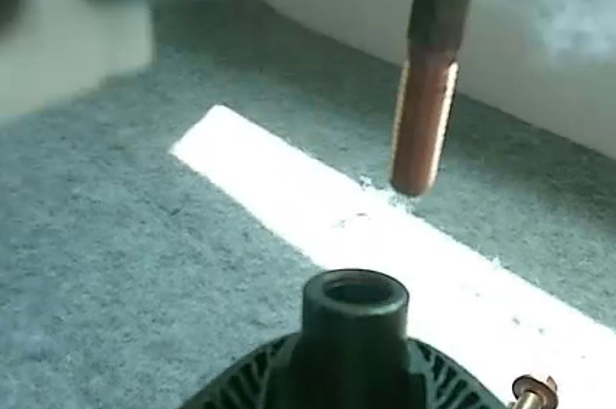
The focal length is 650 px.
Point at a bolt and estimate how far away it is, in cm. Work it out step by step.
Pixel: (535, 398)
Edges: (516, 400), (557, 403)
Apparent span = sqrt((557 - 516)^2 + (403 - 400)^2) = 41 px
Actual span: about 1.8 cm
Depth = focal length * actual span / apparent span = 650 * 1.8 / 41 = 28.5 cm
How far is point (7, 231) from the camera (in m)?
0.347
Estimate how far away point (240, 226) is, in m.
0.370
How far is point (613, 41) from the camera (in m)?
0.465
